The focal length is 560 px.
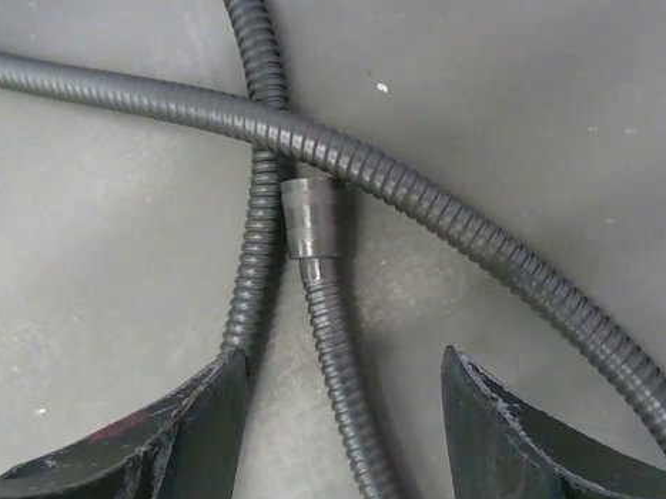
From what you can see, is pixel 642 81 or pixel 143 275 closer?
pixel 642 81

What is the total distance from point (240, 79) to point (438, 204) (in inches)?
3.58

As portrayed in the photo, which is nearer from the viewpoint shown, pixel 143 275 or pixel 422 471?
pixel 422 471

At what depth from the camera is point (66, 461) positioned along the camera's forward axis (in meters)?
0.079

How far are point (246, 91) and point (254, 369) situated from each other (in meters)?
0.101

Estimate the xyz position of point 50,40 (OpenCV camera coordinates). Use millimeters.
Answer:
(-115, -85, 238)

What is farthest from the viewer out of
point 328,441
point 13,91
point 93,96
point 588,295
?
point 13,91

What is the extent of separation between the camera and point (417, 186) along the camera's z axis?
6.85 inches

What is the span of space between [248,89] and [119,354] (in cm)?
11.2

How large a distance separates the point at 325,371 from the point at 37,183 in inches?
5.70

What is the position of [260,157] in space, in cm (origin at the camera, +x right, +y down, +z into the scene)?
(-2.5, -3.1, 19.5)

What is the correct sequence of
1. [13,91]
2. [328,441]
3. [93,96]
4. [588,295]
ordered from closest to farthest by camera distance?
[588,295] → [328,441] → [93,96] → [13,91]

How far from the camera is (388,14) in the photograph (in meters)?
0.197

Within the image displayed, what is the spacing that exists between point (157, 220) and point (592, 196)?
0.155 meters

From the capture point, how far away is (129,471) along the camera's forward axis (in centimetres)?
7.4

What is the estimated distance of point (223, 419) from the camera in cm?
11.9

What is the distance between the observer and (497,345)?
0.178 metres

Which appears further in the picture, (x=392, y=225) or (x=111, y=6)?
(x=111, y=6)

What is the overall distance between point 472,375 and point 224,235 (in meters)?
0.117

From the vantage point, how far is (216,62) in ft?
0.704

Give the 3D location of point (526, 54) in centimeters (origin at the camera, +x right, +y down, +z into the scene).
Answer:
(6.3, -6.3, 18.2)

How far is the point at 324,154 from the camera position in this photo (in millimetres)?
179

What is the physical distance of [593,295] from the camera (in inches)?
6.71
